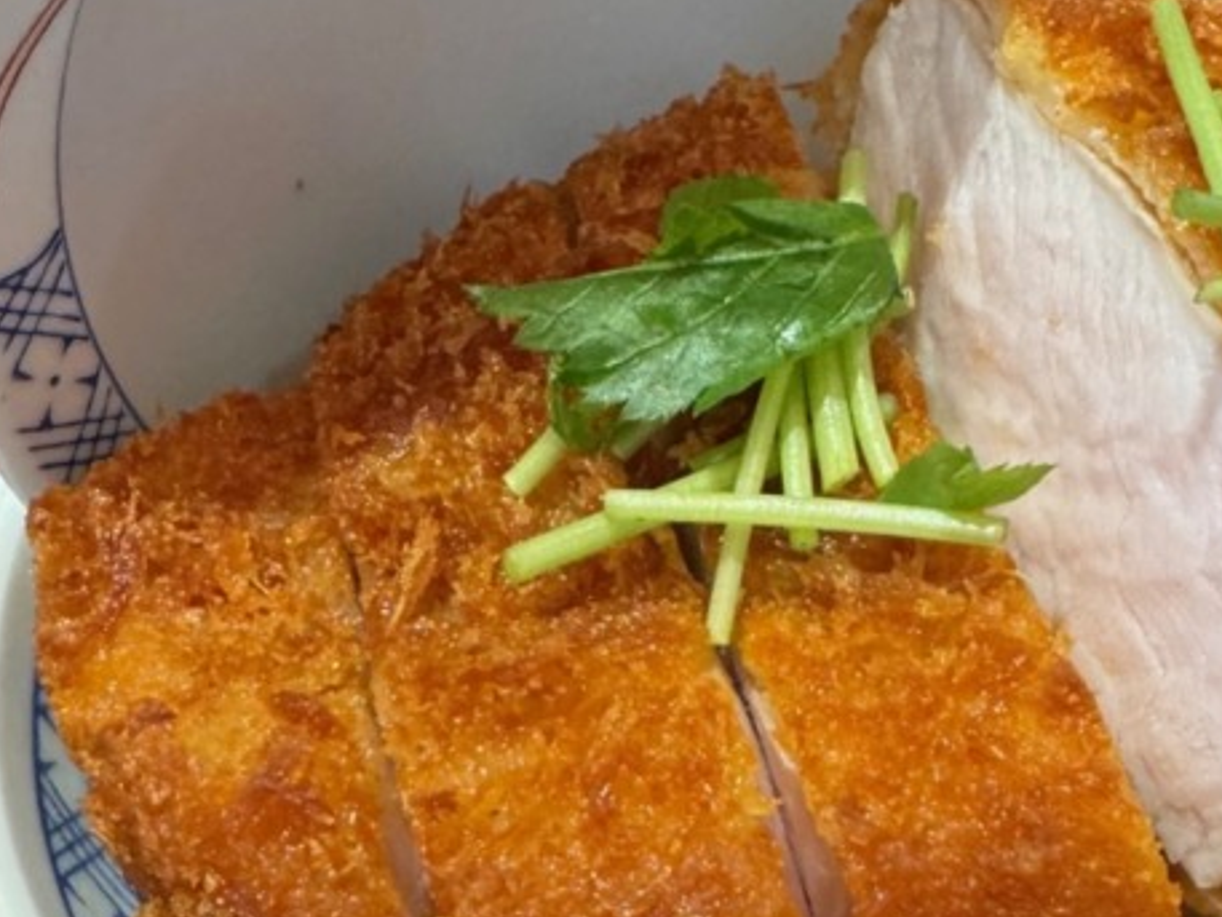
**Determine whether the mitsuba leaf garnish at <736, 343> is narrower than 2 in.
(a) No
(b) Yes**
b

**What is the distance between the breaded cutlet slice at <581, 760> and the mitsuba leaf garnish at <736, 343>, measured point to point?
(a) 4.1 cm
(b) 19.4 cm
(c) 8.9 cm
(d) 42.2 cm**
a

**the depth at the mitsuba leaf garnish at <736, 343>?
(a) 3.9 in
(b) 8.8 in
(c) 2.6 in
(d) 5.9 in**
b

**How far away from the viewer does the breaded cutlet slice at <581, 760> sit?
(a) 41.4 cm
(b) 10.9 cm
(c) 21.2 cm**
c

